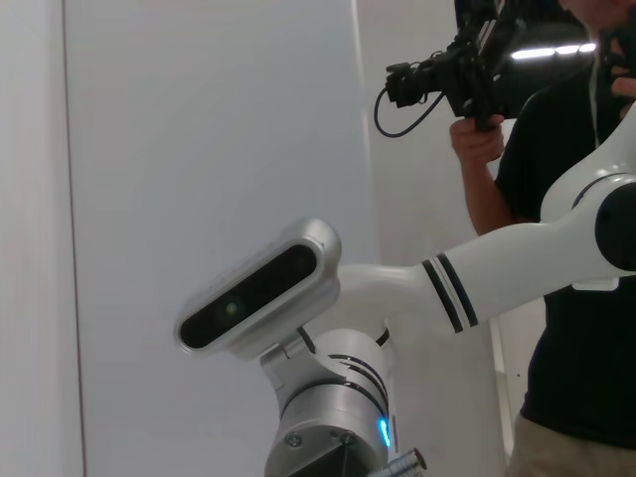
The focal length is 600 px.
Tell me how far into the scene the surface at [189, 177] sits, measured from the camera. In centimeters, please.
78.6cm
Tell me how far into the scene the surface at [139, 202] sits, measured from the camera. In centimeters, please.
78.4cm
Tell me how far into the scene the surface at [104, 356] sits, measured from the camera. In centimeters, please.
76.5cm
